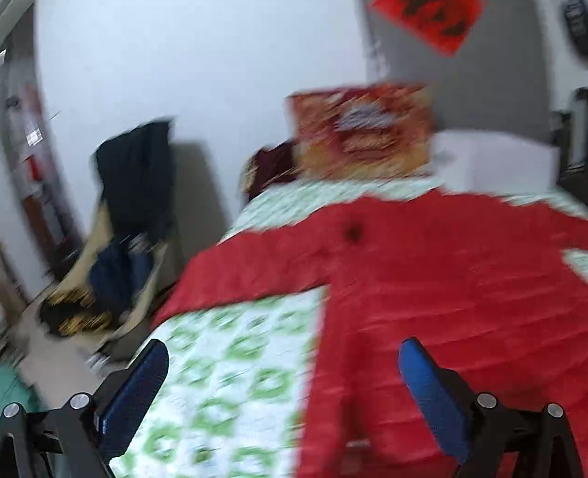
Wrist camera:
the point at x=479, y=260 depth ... 31.9 centimeters
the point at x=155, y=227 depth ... 80.8 centimeters
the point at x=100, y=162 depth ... 88.4 centimeters
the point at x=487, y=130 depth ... 75.2 centimeters
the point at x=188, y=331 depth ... 32.3 centimeters
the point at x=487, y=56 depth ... 62.8 centimeters
